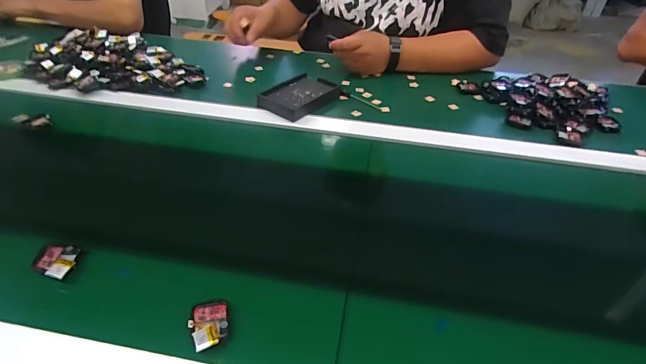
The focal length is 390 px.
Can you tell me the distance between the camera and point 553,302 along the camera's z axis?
3.106 ft

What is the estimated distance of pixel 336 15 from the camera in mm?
985

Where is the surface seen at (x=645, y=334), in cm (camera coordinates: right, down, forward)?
(68.3, 32.3, 83.1)

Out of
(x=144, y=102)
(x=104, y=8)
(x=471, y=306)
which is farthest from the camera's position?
(x=471, y=306)

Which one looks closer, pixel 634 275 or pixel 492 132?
pixel 492 132

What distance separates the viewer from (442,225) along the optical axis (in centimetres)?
107.4

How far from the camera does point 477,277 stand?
1.046 metres

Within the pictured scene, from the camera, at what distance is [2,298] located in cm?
40.0

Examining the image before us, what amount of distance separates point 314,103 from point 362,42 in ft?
0.605

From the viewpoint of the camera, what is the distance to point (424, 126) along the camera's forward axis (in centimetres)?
71.3

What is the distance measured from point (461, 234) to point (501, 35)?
0.504 metres

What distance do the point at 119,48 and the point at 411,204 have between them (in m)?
0.790

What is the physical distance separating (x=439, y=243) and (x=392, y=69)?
1.662 feet

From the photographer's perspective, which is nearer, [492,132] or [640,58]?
[492,132]

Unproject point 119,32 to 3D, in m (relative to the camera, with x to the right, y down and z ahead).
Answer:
(-0.456, -0.336, 0.880)

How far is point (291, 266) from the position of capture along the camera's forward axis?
3.403ft

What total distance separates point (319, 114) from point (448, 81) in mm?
315

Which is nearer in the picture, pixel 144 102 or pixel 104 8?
pixel 144 102

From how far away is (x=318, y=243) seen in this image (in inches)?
41.91

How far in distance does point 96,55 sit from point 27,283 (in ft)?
1.634

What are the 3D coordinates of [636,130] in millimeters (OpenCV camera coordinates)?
(560, -91, 700)

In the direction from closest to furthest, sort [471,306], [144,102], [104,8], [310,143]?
[144,102] → [310,143] → [104,8] → [471,306]

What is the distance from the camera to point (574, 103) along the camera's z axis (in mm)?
721
